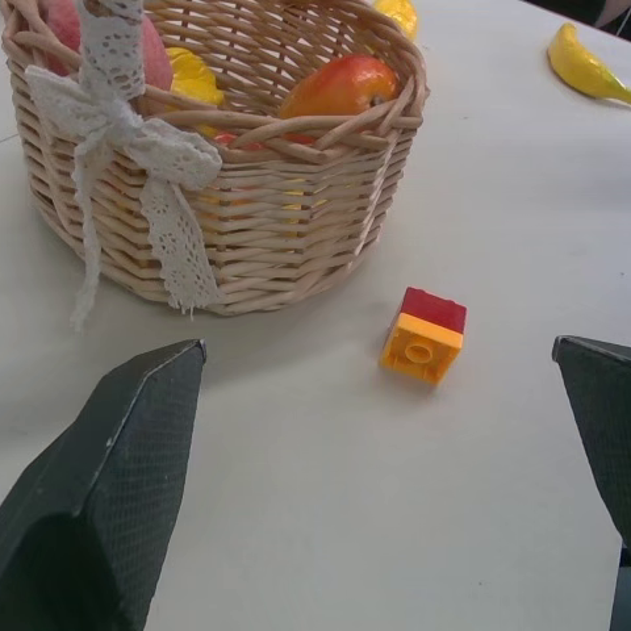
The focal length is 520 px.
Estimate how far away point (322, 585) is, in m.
0.186
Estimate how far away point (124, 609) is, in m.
0.063
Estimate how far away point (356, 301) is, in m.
0.273
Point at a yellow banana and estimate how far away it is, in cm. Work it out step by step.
Position in the image: (575, 62)
Endpoints: (575, 88), (601, 63)
Apparent span = √((601 − 575)² + (88 − 63)²) = 36 px
Real span ≈ 3.6 cm
Depth = focal length × real span ÷ apparent span = 520 × 3.6 ÷ 36 = 52.0 cm
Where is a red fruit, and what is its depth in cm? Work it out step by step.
Position in the image: (352, 84)
Endpoints: (295, 87), (396, 83)
Apparent span = √((396 − 295)² + (87 − 83)²) = 101 px
Real span ≈ 5.4 cm
Depth = focal length × real span ÷ apparent span = 520 × 5.4 ÷ 101 = 27.8 cm
